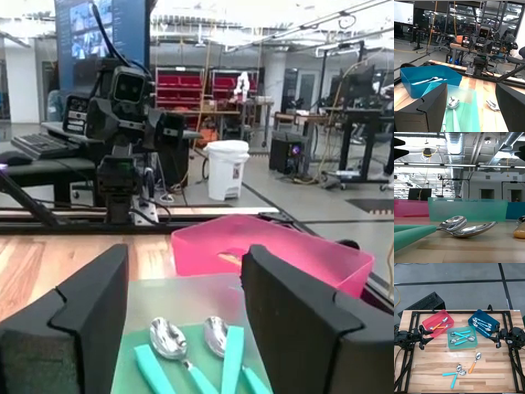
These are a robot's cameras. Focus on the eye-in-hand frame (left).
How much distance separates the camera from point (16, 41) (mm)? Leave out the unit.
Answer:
4451
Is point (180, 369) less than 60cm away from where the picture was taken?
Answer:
Yes.
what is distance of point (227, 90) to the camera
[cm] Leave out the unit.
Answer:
541.0
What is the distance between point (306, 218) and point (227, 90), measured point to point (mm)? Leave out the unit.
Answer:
2686
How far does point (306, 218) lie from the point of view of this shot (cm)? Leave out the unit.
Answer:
350.0
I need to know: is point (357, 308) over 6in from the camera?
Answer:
No.
